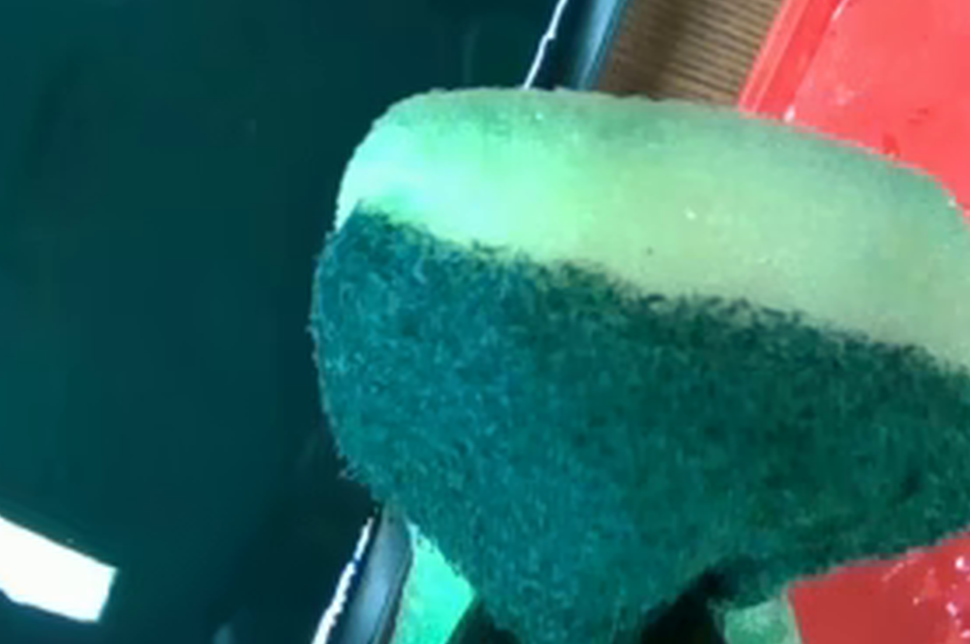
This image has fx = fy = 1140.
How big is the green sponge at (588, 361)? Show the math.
Real span ≈ 4.8 cm
Opposite edges: (359, 472), (940, 192)
Span in pixels = sqrt((940 - 359)^2 + (472 - 192)^2) = 645 px
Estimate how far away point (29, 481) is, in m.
0.235
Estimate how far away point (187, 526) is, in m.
0.239
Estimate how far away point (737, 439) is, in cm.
7.5
